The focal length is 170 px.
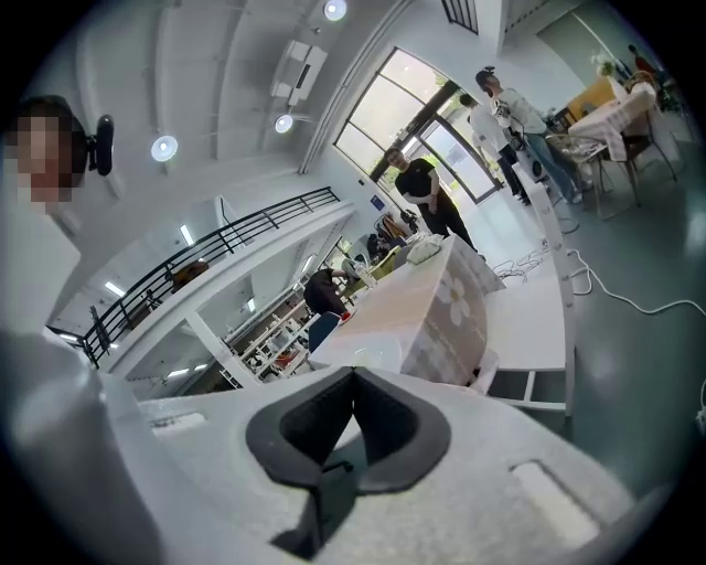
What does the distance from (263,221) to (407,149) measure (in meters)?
4.22

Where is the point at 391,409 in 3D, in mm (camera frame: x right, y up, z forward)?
(18, -62, 69)

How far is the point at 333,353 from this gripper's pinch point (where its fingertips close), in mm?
552

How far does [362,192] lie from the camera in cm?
480.8

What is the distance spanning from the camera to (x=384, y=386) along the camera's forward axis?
7.7 centimetres

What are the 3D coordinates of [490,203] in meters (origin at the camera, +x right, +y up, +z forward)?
(3.110, 1.817, 2.995)

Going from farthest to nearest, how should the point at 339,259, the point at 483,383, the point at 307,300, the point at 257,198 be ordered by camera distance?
the point at 339,259
the point at 257,198
the point at 307,300
the point at 483,383

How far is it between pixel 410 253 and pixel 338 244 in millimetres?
5367

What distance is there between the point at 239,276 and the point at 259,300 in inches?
61.83

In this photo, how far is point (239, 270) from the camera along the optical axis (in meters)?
2.85

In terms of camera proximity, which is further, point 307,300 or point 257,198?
point 257,198

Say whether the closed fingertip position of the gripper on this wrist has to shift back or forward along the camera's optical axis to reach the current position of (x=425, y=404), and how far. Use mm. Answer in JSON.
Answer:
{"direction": "back", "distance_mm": 46}

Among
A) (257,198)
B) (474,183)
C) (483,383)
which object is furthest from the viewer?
(257,198)

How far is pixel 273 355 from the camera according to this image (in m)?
2.84

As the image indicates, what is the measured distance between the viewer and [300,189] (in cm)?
472.8

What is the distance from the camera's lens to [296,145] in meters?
4.53

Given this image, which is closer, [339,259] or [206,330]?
[206,330]

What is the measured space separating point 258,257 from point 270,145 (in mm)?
3799

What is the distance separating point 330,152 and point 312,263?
369.4cm

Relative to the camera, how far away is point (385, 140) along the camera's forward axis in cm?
370.4

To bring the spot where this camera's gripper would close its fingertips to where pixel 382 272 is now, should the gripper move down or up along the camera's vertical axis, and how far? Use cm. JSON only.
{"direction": "up", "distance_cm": 18.5}

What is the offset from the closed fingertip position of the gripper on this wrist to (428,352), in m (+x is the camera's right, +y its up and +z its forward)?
(0.166, -0.098, 0.221)

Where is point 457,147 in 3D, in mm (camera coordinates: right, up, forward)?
(2464, 3260, 2979)

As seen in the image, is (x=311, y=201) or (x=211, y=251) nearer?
(x=211, y=251)

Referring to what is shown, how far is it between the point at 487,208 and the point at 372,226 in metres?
3.34

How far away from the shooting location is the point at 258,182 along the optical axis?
4044mm

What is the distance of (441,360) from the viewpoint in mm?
337
